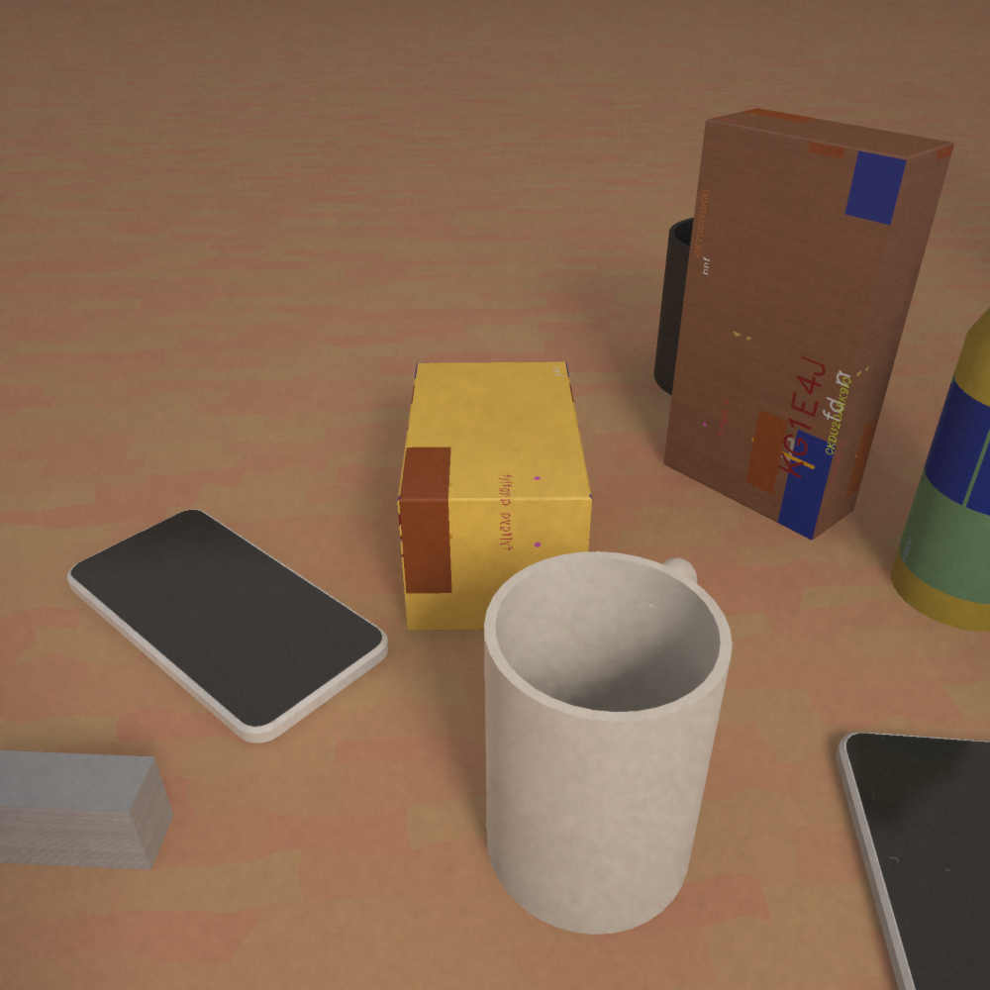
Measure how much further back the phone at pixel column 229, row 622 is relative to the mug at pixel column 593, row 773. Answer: 5.6 inches behind.
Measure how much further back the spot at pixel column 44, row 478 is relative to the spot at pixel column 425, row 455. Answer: 4.3 inches behind.
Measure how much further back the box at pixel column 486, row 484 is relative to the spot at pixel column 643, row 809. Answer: 4.3 inches behind.
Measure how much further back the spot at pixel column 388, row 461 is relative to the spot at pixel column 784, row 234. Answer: 4.3 inches behind.
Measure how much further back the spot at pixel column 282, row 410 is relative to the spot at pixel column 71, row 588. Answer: 5.5 inches behind.
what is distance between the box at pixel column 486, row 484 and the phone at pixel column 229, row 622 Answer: Roughly 4.8 inches.
